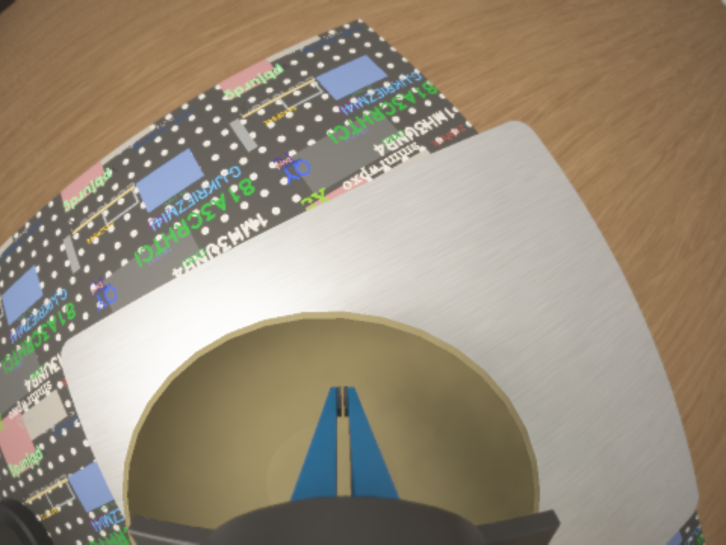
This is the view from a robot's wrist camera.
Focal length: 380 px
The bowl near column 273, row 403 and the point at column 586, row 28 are 1.827 metres apart.
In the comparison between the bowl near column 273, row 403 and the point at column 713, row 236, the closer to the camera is the bowl near column 273, row 403.
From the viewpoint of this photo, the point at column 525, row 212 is 0.257 metres away.
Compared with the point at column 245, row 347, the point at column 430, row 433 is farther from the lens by 0.032 metres.
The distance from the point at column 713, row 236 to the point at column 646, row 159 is 0.414 metres.
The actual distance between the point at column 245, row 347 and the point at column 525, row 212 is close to 0.210 metres.
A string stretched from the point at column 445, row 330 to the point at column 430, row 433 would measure 0.065 metres.
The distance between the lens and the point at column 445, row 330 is 0.234 metres.
